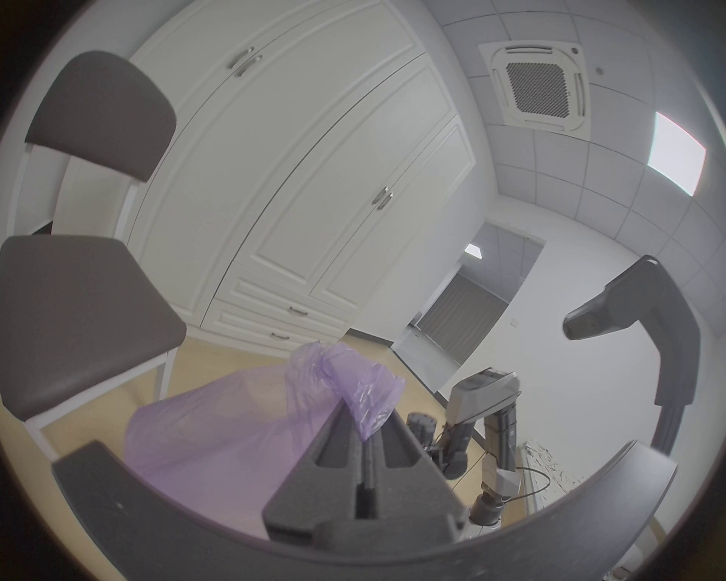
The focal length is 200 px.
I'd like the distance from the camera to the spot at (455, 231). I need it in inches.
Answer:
90.6
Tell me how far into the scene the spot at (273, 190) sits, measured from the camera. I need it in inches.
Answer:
24.9
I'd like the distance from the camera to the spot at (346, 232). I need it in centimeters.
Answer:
89.7
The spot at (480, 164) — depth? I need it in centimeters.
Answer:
190.7
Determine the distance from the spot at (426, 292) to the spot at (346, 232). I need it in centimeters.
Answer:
200.1
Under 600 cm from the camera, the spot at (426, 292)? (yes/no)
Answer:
Yes.
